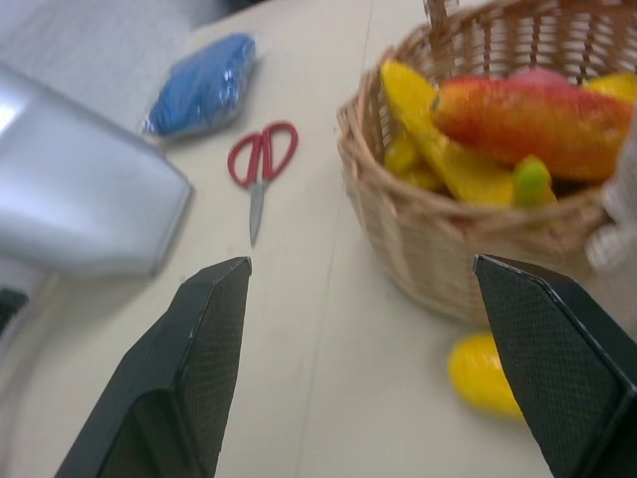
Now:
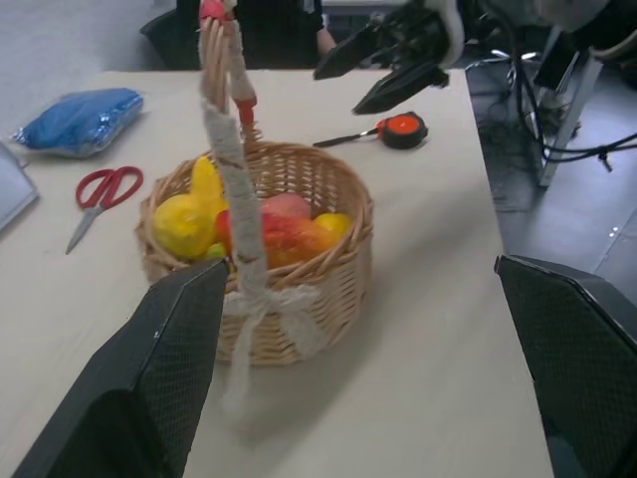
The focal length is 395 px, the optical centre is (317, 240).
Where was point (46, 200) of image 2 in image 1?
[200, 190]
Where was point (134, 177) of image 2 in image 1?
[286, 133]
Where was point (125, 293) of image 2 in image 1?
[351, 281]
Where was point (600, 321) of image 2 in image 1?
on the gripper
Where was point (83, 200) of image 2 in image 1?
[241, 178]
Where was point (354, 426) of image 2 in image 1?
out of view
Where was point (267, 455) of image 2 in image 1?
out of view
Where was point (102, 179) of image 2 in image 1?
[250, 147]
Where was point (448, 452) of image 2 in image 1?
out of view
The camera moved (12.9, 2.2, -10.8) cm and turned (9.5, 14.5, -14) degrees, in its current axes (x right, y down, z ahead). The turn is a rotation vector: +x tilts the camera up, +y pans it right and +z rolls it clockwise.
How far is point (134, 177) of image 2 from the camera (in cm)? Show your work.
Same point in image 1: (286, 133)
Lens distortion: small
Corrected for the turn = (286, 133) rotated by (-9.5, -14.5, 14) degrees = (205, 181)
Parallax in x = 205 - 134 = 71 px
Pixels from centre = 205 - 317 = -112 px
Depth = (focal length * move right - pixels from centre * move ahead) / parallax = (395 * 12.9 - (-112) * (-10.8)) / 71 = (5095.5 - 1209.6) / 71 = 3885.9 / 71 = 54.7 cm
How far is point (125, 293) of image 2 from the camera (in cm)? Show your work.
Same point in image 1: (351, 281)
Lens distortion: small
Corrected for the turn = (351, 281) rotated by (-9.5, -14.5, 14) degrees = (231, 345)
Parallax in x = 231 - 125 = 106 px
Pixels from centre = 231 - 317 = -86 px
Depth = (focal length * move right - pixels from centre * move ahead) / parallax = (395 * 12.9 - (-86) * (-10.8)) / 106 = (5095.5 - 928.8) / 106 = 4166.7 / 106 = 39.3 cm
